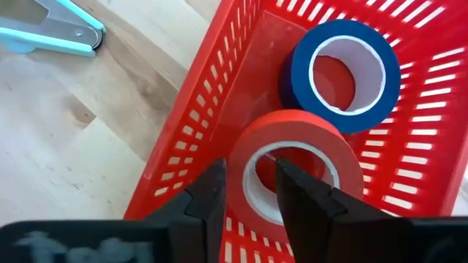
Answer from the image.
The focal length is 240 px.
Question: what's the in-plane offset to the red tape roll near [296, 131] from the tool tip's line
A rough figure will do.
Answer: Right: 0.02 m / up: 0.02 m.

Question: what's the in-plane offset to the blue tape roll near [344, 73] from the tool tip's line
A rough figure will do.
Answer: Right: 0.06 m / up: 0.04 m.

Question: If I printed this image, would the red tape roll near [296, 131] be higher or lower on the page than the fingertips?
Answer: Higher.

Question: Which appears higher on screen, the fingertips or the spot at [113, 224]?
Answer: The fingertips.

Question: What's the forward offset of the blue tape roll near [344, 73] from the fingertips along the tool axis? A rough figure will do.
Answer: 0.06 m.

